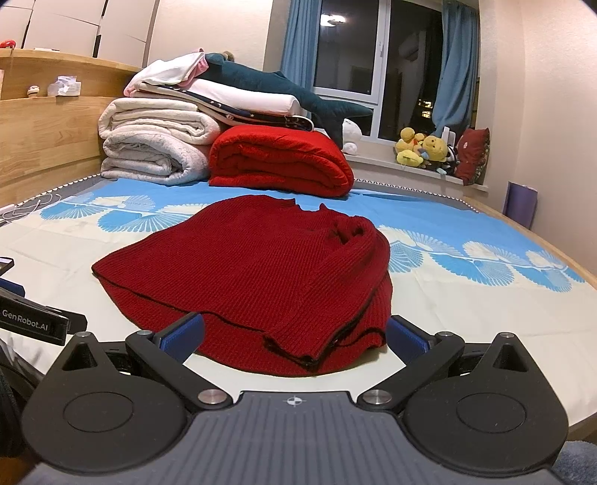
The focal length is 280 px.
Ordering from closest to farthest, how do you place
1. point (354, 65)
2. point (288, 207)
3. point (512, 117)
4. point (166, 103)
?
point (288, 207), point (166, 103), point (512, 117), point (354, 65)

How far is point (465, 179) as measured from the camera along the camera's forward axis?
143.4 centimetres

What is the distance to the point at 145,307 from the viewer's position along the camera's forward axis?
33.6cm

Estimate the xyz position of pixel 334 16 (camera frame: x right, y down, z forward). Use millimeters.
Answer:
(318, -2054, 1778)

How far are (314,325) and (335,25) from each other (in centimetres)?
254.5

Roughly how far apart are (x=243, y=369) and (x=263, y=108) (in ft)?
3.47

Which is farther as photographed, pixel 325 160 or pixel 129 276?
pixel 325 160

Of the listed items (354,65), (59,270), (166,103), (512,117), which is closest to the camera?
(59,270)

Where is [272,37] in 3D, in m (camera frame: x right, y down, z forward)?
(-0.161, -1.351, 1.379)

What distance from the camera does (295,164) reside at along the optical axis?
103.1cm

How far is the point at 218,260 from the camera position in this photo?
46.7 centimetres

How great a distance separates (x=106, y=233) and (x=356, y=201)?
880 mm

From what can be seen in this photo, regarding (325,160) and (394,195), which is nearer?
(325,160)

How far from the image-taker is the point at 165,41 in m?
1.27

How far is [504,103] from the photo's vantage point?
1190 millimetres

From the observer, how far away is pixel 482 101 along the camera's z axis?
1407mm

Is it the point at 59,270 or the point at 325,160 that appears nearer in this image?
the point at 59,270

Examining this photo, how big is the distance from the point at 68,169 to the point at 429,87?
260.9cm

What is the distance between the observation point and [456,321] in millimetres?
394

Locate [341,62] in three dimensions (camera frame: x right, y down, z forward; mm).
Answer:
(369, -1608, 1952)

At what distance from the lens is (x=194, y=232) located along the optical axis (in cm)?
56.0

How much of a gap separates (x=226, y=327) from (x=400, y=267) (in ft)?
1.29

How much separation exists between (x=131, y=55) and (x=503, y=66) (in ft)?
7.69
